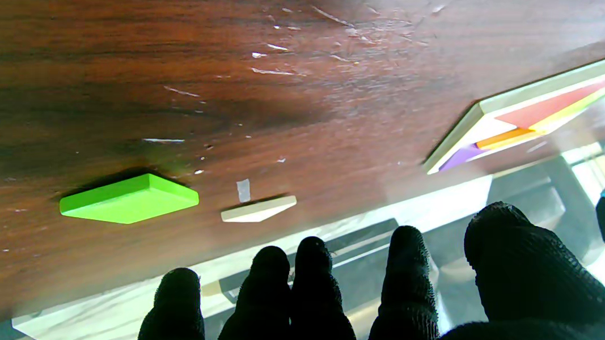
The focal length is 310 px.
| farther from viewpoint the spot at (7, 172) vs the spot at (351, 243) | the spot at (351, 243) |
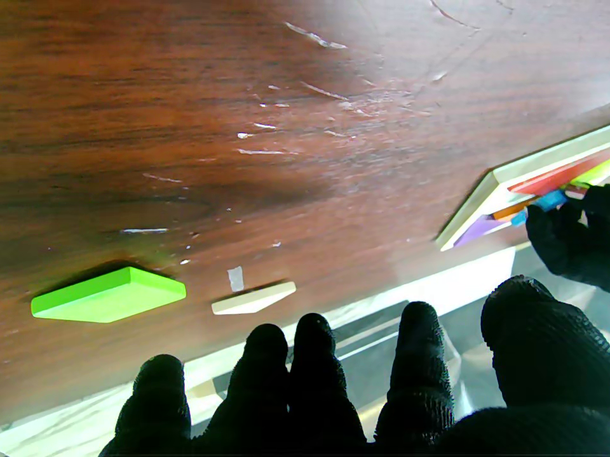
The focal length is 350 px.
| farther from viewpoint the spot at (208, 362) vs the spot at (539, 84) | the spot at (208, 362) |
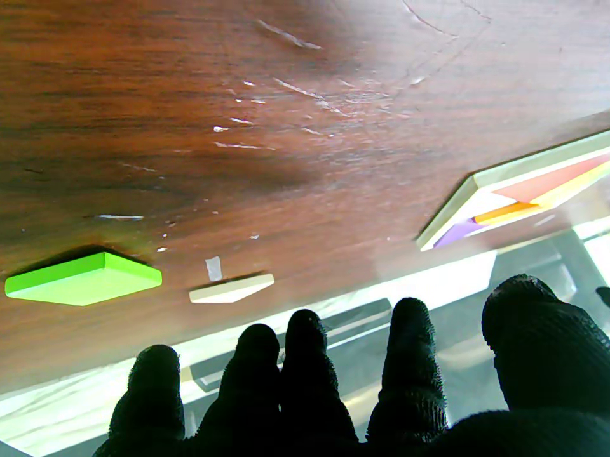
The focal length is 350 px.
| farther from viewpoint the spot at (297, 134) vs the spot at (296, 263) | the spot at (296, 263) |
